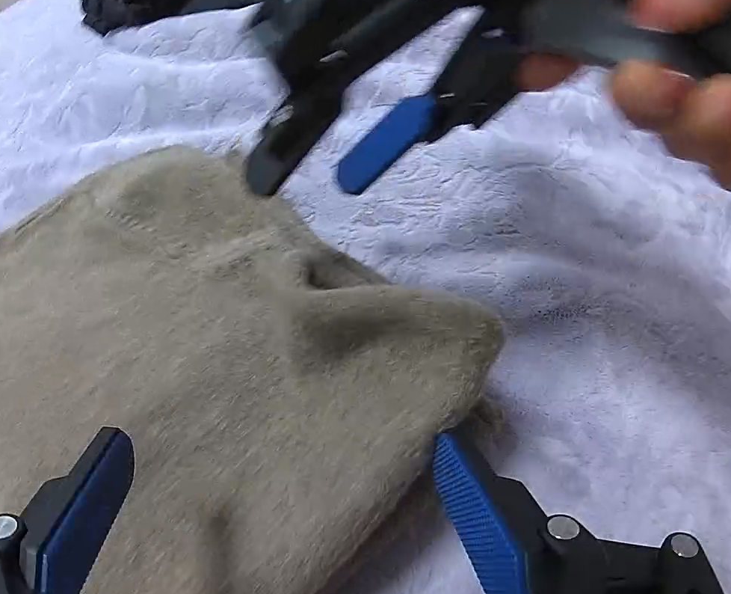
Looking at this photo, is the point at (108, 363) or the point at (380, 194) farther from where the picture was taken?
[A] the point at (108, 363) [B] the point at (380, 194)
B
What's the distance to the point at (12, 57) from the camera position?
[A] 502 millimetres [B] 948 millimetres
A
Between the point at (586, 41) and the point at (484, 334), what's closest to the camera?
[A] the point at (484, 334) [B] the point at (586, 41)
B
